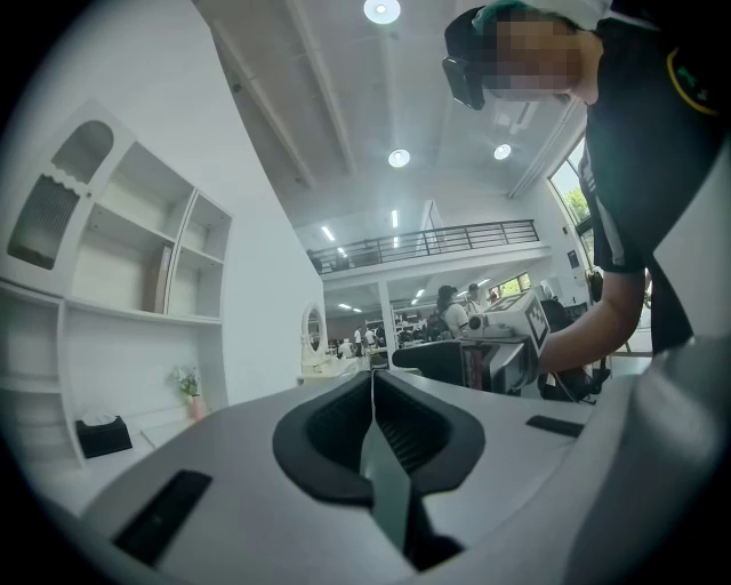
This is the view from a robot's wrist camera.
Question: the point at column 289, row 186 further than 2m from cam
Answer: Yes

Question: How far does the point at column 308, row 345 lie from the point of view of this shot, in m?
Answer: That's 1.94m.

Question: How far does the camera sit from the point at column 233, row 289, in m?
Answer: Somewhere near 0.99m.

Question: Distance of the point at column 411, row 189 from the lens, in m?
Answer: 4.71m from the camera.

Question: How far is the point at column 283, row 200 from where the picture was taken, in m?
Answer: 4.66m from the camera.

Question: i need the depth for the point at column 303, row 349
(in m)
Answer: It's 1.88m away.

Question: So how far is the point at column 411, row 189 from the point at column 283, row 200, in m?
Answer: I get 3.92m.

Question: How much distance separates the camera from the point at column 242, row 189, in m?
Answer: I'd say 1.13m.

